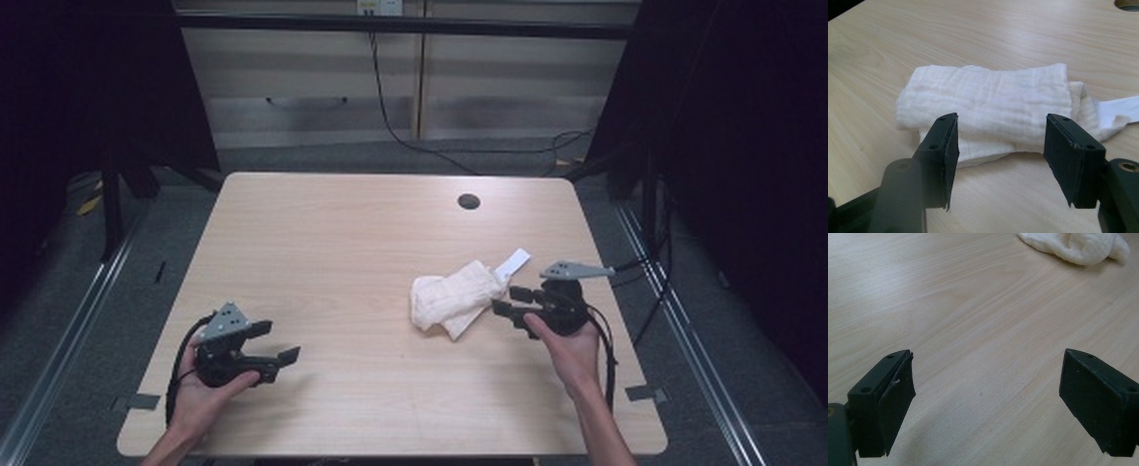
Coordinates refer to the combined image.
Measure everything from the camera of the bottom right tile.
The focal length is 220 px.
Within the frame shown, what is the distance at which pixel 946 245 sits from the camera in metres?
0.26

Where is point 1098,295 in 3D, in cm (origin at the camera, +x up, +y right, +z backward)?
(5.7, 12.1, -23.9)

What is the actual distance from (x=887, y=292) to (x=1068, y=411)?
0.583ft

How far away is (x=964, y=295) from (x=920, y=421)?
12.3cm

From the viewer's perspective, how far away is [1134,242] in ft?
1.10

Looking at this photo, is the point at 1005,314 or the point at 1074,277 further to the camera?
the point at 1074,277

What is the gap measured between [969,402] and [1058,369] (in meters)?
0.07

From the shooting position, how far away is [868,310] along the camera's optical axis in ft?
0.58

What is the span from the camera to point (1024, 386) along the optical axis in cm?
15.7

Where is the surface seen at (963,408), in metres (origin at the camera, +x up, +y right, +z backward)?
(-0.038, -0.013, -0.140)

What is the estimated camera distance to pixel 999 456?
12.7 centimetres

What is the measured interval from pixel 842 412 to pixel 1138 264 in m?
0.36

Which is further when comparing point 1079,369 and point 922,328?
point 922,328

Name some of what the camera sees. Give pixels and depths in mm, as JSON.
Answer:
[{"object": "white cloth", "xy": [1077, 244], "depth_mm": 259}]

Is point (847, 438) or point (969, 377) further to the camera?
point (969, 377)

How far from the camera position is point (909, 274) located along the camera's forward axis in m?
0.21

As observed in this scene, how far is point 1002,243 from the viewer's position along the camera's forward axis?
0.909 feet

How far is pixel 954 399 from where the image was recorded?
0.14 m
